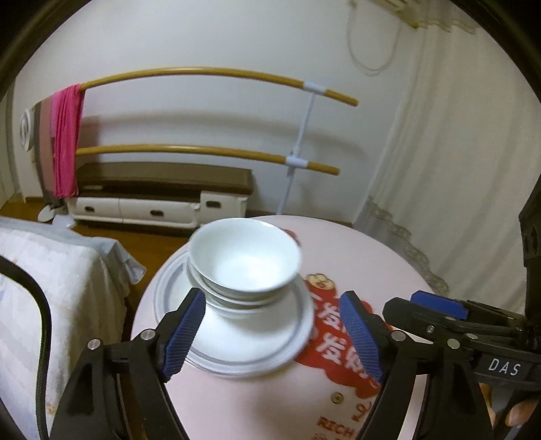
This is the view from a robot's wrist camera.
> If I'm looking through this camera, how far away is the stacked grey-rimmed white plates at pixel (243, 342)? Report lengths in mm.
276 mm
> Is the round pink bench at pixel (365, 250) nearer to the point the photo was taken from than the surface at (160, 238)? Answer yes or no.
yes
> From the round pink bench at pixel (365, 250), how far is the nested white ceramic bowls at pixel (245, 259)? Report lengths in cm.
39.2 cm
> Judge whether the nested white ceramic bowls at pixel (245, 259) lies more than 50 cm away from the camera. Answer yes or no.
no
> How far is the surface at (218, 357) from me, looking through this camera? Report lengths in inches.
9.8 in
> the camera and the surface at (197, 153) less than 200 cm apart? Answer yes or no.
yes
